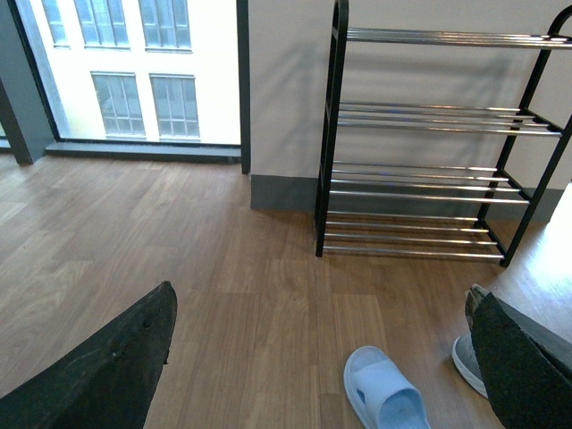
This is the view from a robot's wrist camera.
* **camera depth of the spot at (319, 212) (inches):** 37.3
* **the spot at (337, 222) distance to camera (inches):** 40.9
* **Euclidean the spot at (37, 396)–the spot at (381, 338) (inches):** 28.0
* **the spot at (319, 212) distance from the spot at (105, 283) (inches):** 21.5
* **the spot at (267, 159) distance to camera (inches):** 39.2
